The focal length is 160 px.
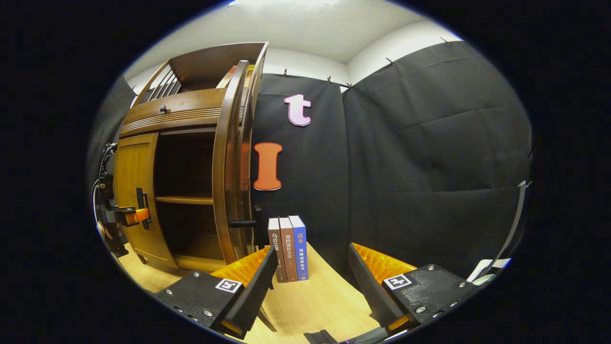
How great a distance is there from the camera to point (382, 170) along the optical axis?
2.547 feet

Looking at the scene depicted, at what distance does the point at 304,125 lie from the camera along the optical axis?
3.225 ft

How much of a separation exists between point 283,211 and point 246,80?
0.860 meters

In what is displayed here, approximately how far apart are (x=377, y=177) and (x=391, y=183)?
114 millimetres

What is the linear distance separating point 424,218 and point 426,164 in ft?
0.893

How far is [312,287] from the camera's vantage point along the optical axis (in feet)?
1.379

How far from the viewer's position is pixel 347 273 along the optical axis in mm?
941

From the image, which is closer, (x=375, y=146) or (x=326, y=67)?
(x=375, y=146)

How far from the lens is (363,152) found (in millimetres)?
934

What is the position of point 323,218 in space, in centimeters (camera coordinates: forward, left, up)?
(98.8, -11.0, -32.7)

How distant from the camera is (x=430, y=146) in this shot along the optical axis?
0.489 metres

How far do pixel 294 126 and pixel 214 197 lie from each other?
0.942 meters

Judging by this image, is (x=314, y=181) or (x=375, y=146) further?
(x=314, y=181)

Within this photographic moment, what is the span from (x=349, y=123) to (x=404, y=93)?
53.2cm

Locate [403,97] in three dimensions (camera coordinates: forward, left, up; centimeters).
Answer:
(58.8, -50.5, 46.3)

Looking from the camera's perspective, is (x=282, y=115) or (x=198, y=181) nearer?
(x=198, y=181)

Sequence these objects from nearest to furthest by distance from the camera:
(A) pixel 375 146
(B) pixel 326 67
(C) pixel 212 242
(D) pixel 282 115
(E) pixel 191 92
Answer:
1. (E) pixel 191 92
2. (C) pixel 212 242
3. (A) pixel 375 146
4. (D) pixel 282 115
5. (B) pixel 326 67

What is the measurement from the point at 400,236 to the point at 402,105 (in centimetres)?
76.1

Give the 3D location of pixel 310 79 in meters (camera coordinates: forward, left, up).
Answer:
(1.024, -0.028, 0.890)

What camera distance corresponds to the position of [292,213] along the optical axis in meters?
0.954

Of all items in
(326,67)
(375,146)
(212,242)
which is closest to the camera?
(212,242)

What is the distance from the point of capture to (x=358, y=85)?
0.945 metres

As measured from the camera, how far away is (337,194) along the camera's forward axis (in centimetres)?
101.0
